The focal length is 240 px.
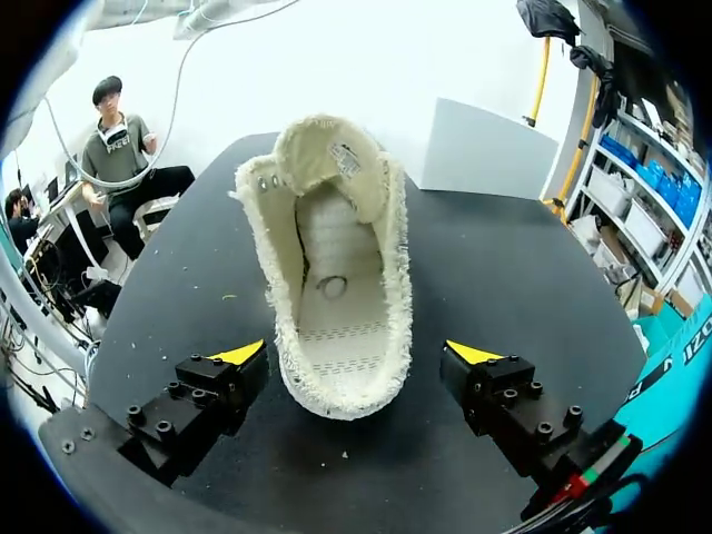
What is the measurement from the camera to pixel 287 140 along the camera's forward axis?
4.79 inches

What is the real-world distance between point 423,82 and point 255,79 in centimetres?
97.8

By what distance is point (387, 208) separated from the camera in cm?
12.6

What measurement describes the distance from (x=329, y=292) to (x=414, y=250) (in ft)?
0.326

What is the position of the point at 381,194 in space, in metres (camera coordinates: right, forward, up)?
(0.014, 0.135, 0.041)

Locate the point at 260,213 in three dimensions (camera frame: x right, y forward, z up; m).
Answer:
(-0.052, 0.117, 0.027)

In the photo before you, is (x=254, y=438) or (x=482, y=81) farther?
(x=482, y=81)

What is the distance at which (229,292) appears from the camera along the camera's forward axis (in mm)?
175

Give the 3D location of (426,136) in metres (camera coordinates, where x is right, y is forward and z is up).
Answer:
(0.095, 0.279, 0.175)

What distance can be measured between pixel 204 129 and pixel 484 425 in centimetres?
173.5

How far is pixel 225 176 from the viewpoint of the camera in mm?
341

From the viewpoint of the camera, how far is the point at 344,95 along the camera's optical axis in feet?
3.628

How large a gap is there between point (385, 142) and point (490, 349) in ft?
1.460

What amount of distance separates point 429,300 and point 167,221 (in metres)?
0.341

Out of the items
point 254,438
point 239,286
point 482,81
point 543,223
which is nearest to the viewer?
point 254,438

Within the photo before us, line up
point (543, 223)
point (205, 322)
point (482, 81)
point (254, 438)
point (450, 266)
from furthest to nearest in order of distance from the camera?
point (482, 81) > point (543, 223) > point (450, 266) > point (205, 322) > point (254, 438)

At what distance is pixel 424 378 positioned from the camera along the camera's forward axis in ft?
0.448

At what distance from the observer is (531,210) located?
0.330 m

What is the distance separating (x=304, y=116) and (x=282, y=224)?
0.070 m

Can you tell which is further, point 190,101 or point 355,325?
point 190,101

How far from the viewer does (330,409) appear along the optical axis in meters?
0.085

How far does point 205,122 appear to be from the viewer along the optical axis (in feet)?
3.504

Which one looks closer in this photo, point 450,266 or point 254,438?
point 254,438
